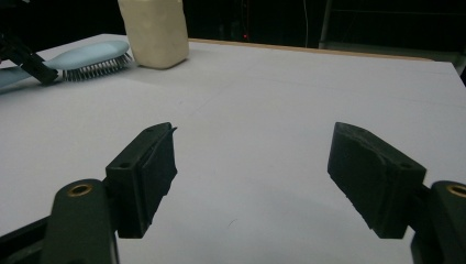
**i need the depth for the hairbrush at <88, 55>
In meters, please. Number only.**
0.375

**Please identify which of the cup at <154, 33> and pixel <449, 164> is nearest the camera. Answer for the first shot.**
pixel <449, 164>

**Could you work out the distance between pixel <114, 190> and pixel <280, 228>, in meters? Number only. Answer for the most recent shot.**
0.115

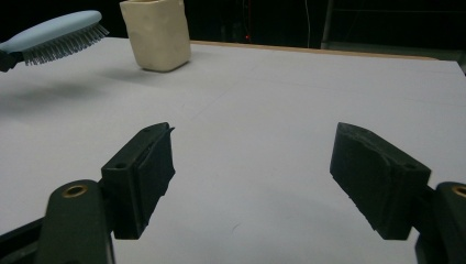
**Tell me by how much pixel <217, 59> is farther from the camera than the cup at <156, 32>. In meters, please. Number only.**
0.090

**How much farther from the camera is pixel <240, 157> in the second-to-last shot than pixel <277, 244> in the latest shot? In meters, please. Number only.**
0.064

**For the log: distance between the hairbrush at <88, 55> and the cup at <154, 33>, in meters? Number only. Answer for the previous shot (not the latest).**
0.113

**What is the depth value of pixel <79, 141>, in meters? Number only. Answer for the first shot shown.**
0.241

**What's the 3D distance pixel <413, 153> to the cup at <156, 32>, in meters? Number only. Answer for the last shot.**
0.357

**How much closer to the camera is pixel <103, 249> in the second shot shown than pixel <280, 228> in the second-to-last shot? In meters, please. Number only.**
0.106

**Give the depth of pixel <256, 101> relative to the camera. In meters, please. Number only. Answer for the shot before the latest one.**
0.293

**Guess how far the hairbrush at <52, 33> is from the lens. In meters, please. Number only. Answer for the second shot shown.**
0.296

